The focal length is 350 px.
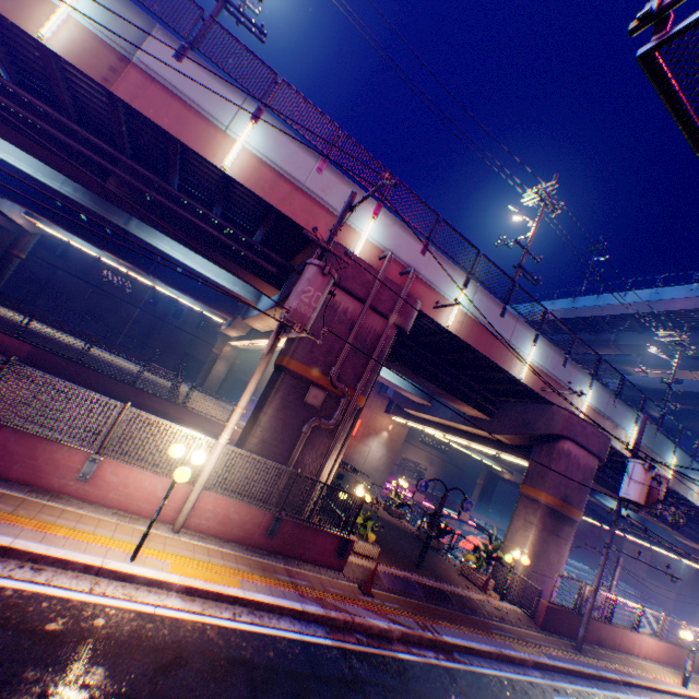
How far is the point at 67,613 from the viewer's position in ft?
16.8

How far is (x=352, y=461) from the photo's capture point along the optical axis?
31297 millimetres

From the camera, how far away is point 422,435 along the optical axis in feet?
217

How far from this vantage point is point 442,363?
1856 cm

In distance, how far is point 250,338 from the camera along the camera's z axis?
26359 mm

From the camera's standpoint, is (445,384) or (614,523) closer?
(614,523)

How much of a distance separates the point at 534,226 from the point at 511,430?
10735mm

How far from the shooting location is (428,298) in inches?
563

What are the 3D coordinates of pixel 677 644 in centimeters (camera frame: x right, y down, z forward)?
(1730, 1557, 1842)

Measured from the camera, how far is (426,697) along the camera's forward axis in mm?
7074

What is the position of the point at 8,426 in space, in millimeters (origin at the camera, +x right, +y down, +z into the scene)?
(-6981, 1575, 7148)

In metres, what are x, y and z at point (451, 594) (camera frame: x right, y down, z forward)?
(3.65, 8.78, 12.51)

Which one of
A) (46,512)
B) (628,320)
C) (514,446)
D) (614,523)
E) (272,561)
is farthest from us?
(628,320)

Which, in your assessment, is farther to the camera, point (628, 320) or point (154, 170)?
point (628, 320)

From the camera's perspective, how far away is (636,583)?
43.4 meters

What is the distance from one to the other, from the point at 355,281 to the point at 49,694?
10782 mm

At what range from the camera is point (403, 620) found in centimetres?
930

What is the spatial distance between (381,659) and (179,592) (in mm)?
4574

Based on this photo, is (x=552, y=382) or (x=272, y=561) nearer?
(x=272, y=561)

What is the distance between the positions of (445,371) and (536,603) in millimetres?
10563

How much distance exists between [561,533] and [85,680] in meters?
19.2

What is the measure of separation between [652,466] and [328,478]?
1280 centimetres

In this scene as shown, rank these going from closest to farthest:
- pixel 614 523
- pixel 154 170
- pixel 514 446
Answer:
pixel 154 170
pixel 614 523
pixel 514 446
